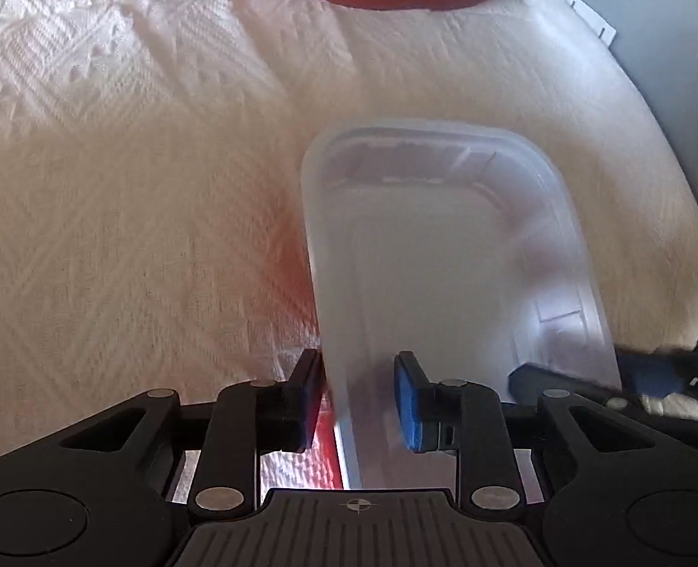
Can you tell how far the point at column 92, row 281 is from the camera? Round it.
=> 15 centimeters
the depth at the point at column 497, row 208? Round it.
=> 19 centimeters
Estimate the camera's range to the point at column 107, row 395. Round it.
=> 14 centimeters
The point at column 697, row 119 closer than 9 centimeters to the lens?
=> No
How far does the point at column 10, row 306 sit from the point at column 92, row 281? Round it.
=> 3 centimeters
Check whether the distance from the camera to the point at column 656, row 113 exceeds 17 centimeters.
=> Yes
